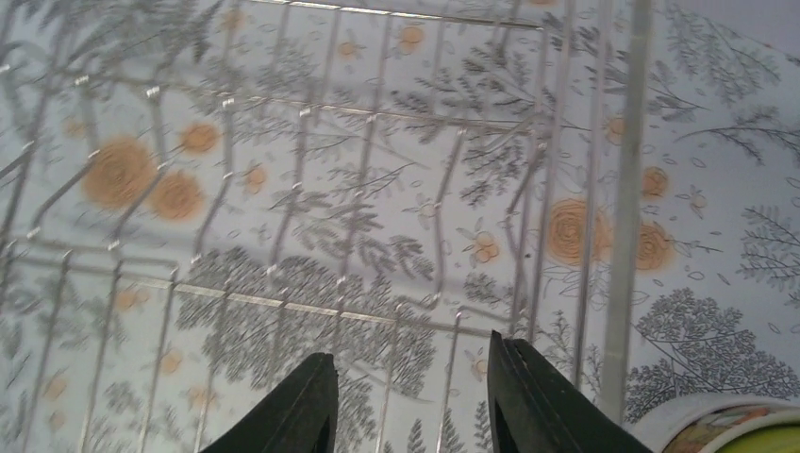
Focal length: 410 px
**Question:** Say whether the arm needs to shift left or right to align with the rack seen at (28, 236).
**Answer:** left

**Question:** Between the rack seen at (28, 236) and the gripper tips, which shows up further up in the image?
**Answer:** the rack seen at (28, 236)

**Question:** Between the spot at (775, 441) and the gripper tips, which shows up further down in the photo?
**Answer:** the spot at (775, 441)

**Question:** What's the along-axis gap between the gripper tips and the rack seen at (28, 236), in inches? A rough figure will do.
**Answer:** 6

